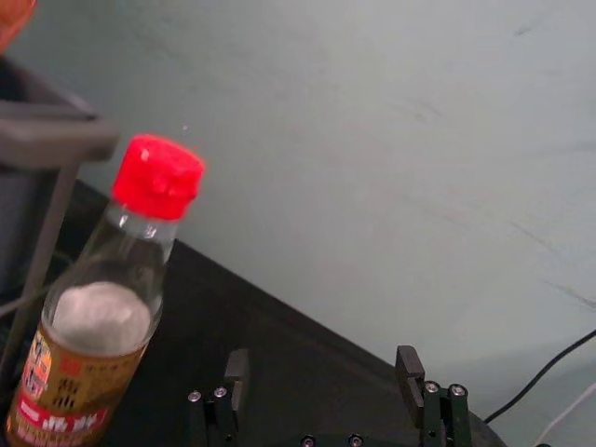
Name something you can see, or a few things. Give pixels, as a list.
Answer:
- thin black cable [538, 376]

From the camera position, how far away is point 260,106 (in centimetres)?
65.6

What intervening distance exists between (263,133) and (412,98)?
10.41 inches

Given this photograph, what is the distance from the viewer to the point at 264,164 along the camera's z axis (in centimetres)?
68.3

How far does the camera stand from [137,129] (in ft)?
2.317

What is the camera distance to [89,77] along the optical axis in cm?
69.3

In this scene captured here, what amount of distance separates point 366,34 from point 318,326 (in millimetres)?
470

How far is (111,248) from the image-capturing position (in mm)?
144

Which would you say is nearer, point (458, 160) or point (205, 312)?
point (205, 312)

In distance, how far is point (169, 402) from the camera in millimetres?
243

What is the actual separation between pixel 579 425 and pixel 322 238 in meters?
0.624

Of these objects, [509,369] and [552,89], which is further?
[509,369]

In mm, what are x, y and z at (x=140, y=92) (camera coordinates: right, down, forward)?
(-295, -248, 685)

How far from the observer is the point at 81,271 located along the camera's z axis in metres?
0.149

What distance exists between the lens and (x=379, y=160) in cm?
64.8

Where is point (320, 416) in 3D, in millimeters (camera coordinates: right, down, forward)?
(20, 159, 301)

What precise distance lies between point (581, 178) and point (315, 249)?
1.530 ft

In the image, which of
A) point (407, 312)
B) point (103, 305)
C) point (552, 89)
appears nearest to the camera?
point (103, 305)
